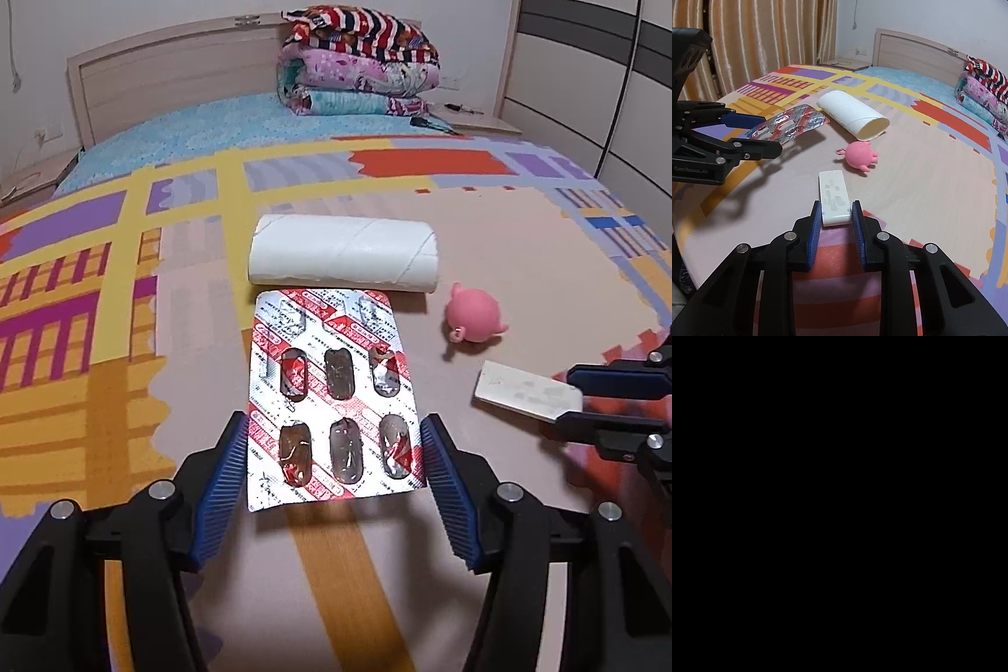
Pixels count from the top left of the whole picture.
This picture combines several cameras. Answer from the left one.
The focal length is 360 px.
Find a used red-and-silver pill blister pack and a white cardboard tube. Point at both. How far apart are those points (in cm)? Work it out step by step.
Used red-and-silver pill blister pack: pixel (330, 394), depth ≈ 12.2 cm
White cardboard tube: pixel (345, 252), depth ≈ 17.5 cm
Difference in the image plane ≈ 6.2 cm
Depth difference = 17.5 - 12.2 = 5.3 cm
Distance = √(difference in the image plane² + depth difference²) = √(6.2² + 5.3²) = 8.2 cm
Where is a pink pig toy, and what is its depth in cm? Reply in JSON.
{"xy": [473, 321], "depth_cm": 16.9}
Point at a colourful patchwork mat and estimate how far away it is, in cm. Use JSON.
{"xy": [35, 342], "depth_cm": 16.6}
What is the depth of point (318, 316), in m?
0.145
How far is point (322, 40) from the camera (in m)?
1.043
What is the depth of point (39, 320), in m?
0.177
